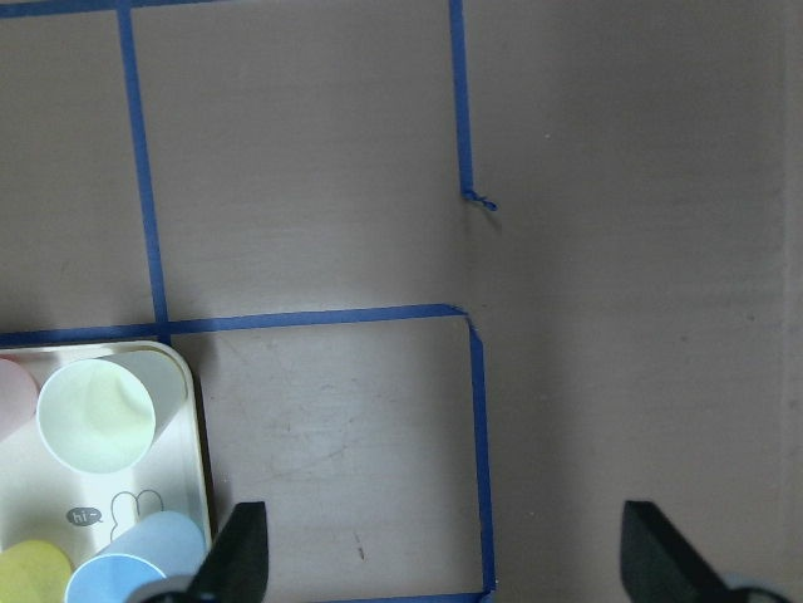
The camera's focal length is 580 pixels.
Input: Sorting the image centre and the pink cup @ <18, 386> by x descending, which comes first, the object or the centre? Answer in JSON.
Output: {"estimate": "the centre"}
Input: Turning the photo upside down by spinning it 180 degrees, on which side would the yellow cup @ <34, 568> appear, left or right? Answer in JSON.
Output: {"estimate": "right"}
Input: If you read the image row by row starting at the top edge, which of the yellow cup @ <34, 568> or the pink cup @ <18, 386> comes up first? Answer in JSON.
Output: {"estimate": "the pink cup"}
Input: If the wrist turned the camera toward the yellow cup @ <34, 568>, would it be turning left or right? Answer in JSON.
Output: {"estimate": "left"}
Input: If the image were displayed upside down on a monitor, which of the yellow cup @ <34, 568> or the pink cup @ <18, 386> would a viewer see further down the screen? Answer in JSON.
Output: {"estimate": "the pink cup"}
